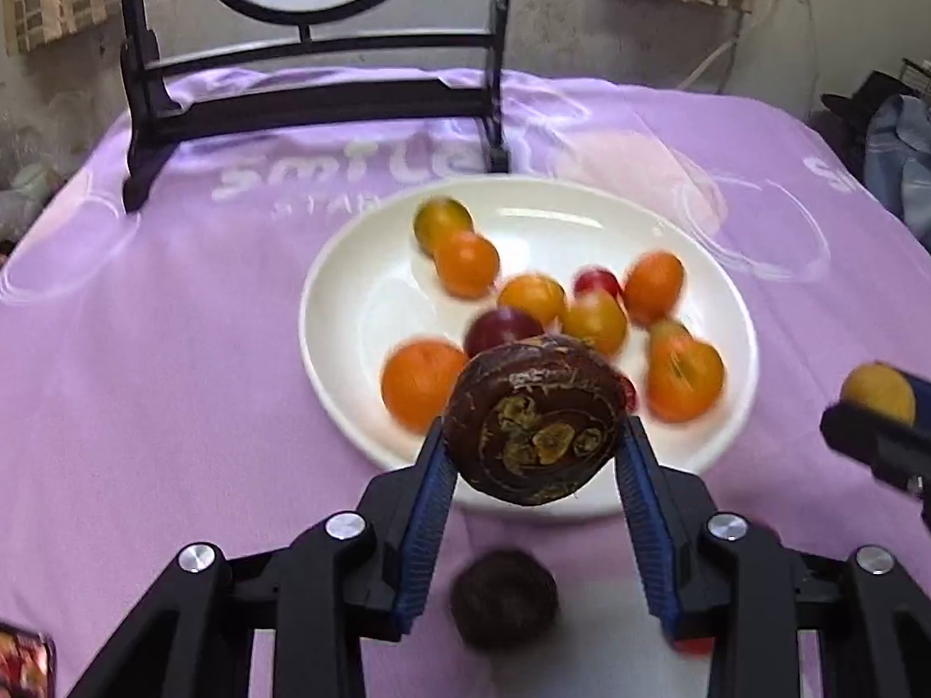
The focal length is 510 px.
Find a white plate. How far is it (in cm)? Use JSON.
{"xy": [375, 295], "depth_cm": 29.4}
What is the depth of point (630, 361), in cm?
28.6
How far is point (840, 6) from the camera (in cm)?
96.7
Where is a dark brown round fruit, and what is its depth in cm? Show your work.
Location: (534, 413)
Edge pixels: (446, 441), (623, 402)
Span in pixels = sqrt((623 - 446)^2 + (441 - 402)^2) = 181 px
Real span ≈ 3.9 cm
Depth = focal length * real span / span in pixels = 510 * 3.9 / 181 = 11.0 cm
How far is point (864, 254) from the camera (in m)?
0.40
